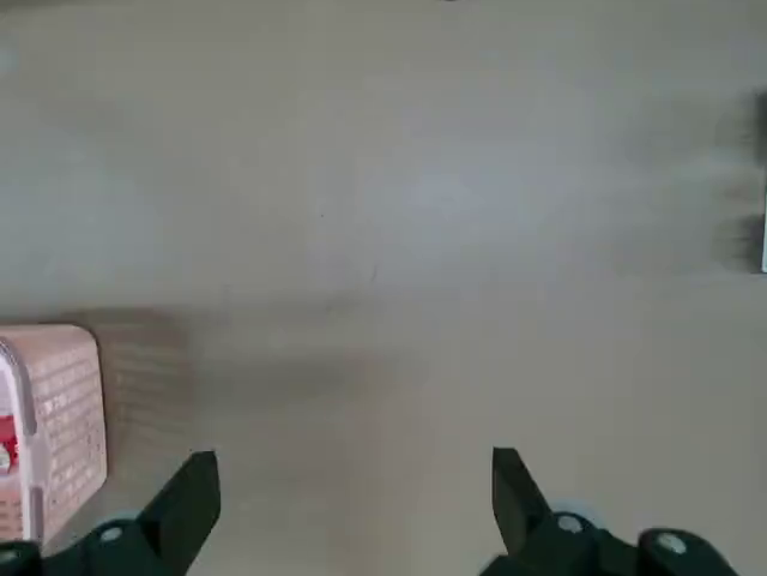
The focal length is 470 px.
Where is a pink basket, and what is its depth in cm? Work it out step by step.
Position in the image: (49, 363)
Edge pixels: (53, 325), (53, 534)
Span in pixels = 534 − 325 = 209 px
Physical span ≈ 23.1 cm
Depth = focal length × physical span / span in pixels = 470 × 23.1 / 209 = 51.9 cm
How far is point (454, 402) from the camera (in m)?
0.62
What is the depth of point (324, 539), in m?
0.64
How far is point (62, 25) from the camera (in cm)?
57.3
